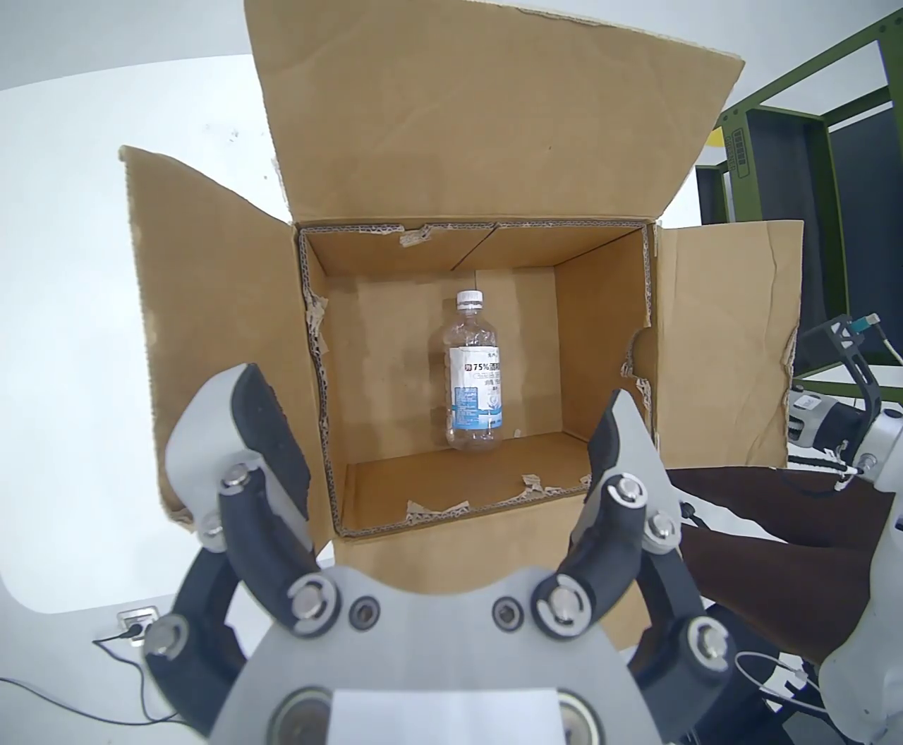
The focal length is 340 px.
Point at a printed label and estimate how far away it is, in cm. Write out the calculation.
Pixel: (475, 371)
Edge pixels: (473, 346), (477, 429)
Apparent span = √((477 − 473)² + (429 − 346)²) = 83 px
Actual span ≈ 9.1 cm
Depth = focal length × actual span / apparent span = 340 × 9.1 / 83 = 37.3 cm
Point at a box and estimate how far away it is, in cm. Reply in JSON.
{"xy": [453, 146], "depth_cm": 20.9}
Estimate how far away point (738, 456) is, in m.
0.31
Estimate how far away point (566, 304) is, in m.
0.42
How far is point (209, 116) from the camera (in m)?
0.34
